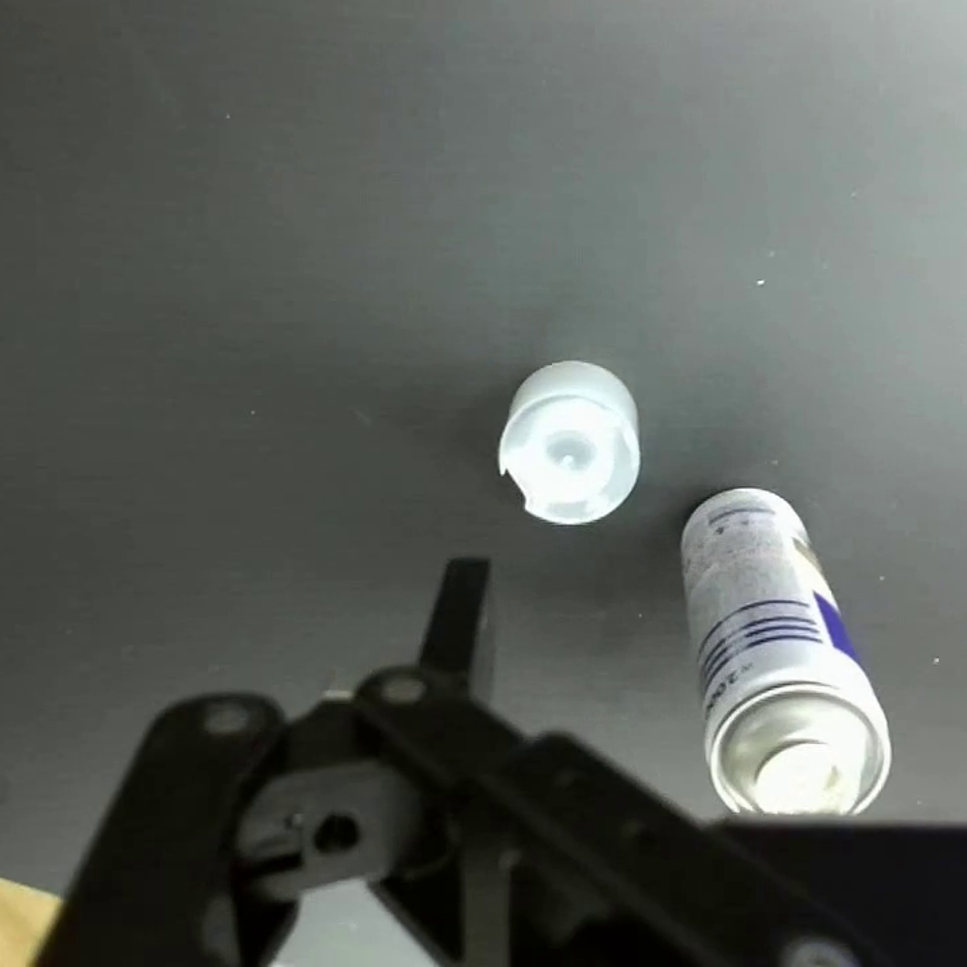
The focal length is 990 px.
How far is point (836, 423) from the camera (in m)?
0.462
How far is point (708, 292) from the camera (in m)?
0.441
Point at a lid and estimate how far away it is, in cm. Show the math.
Position in the image: (570, 434)
Edges: (568, 361), (568, 523)
Span in the image = 523 - 361 = 162 px
Physical span ≈ 7.3 cm
Depth = focal length * physical span / span in the image = 990 * 7.3 / 162 = 44.6 cm
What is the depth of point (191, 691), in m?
0.532
